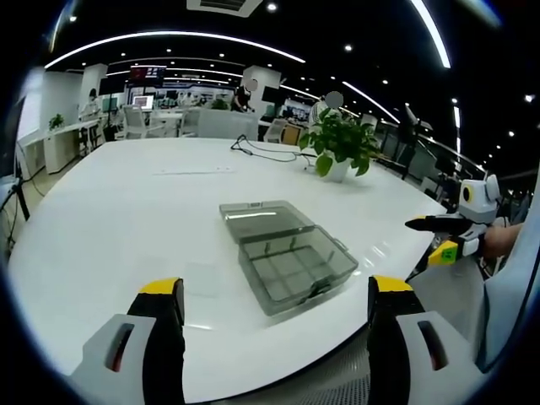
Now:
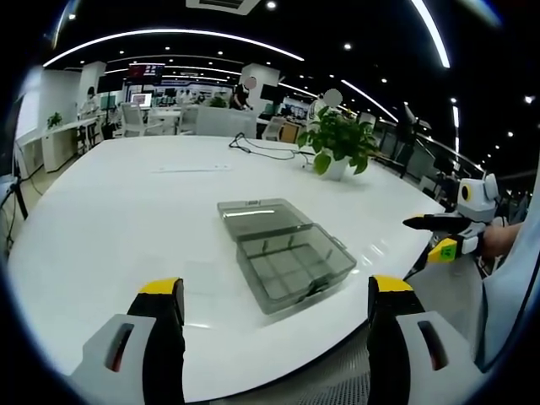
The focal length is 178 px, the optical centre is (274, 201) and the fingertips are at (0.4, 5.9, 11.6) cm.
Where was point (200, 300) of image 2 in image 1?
[201, 301]
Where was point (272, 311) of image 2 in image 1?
[275, 313]
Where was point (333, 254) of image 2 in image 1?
[335, 256]
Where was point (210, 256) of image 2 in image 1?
[211, 257]
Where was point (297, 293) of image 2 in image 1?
[299, 294]
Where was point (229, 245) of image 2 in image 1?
[231, 247]
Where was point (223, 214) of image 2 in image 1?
[225, 216]
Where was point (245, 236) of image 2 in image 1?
[248, 238]
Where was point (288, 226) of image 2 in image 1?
[290, 228]
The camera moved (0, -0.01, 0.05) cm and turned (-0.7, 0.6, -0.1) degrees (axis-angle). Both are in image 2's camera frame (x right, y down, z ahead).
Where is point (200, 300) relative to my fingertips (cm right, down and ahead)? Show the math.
Same point in image 1: (201, 301)
Lens distortion: too large to triangulate
Depth ≈ 19.3 cm
Right of the camera ≈ -9.7 cm
Down from the camera ≈ 13.1 cm
From the fingertips = (right, down, depth) − fingertips = (-9.7, 13.1, 19.3) − (0.4, 5.9, 11.6) = (-10.1, 7.2, 7.7) cm
Is that point where the fingertips would close? no
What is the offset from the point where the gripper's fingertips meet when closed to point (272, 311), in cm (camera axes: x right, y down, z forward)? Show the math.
Same point in image 1: (275, 313)
Lens distortion: too large to triangulate
Depth ≈ 20.0 cm
Right of the camera ≈ -0.2 cm
Down from the camera ≈ 14.4 cm
From the fingertips = (right, down, depth) − fingertips = (-0.2, 14.4, 20.0) − (0.4, 5.9, 11.6) = (-0.6, 8.5, 8.4) cm
Is that point where the fingertips would close? no
